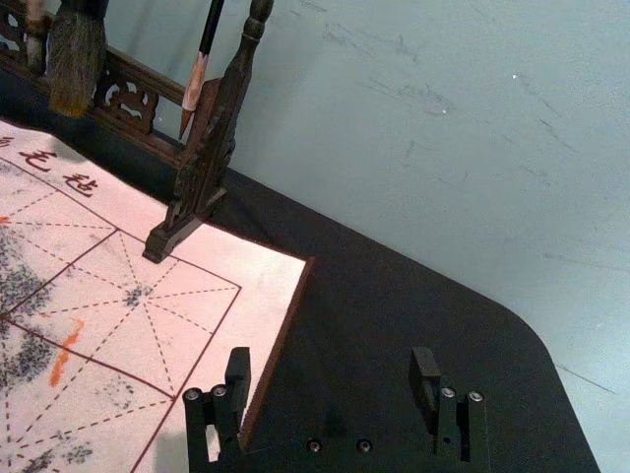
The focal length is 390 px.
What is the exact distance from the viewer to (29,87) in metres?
0.373

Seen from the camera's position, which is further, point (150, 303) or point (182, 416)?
point (150, 303)

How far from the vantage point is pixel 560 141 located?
349mm

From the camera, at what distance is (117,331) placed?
0.222 metres

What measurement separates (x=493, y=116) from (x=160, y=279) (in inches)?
12.34

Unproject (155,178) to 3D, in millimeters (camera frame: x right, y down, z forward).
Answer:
(-141, -52, 346)

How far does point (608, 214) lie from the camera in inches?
14.63

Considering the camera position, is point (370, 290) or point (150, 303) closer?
point (150, 303)

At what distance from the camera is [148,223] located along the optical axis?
0.301m

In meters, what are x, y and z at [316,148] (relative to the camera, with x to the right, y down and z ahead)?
(0.004, -0.089, 0.393)

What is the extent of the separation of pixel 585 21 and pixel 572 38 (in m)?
0.013

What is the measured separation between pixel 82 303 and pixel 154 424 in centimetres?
8.6

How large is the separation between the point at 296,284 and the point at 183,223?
0.099 meters

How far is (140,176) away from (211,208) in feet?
0.234

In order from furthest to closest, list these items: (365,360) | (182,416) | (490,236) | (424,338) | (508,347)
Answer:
(490,236) → (508,347) → (424,338) → (365,360) → (182,416)

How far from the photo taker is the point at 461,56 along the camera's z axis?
332 mm

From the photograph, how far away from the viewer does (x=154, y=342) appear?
226 mm

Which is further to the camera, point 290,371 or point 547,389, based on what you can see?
point 547,389

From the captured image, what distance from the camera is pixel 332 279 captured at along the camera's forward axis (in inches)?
13.41

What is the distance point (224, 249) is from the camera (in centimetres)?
31.1

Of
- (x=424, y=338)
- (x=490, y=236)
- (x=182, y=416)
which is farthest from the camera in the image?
(x=490, y=236)

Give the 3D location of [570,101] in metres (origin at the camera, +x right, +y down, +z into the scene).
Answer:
(0.223, -0.117, 0.332)

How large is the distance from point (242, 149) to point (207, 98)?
0.153 m
